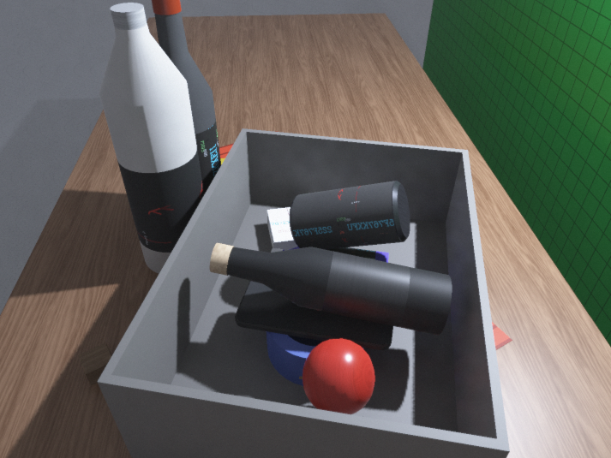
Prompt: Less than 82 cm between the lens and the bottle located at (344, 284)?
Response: Yes

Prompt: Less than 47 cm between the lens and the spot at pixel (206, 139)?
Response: No

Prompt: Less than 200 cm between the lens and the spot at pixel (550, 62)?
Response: Yes

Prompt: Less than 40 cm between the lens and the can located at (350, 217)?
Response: No

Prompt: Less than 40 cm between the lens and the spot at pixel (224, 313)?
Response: No

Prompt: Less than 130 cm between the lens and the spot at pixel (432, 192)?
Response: Yes

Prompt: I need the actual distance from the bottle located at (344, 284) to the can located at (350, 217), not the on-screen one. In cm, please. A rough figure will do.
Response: 8 cm

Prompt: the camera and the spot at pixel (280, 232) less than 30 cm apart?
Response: No

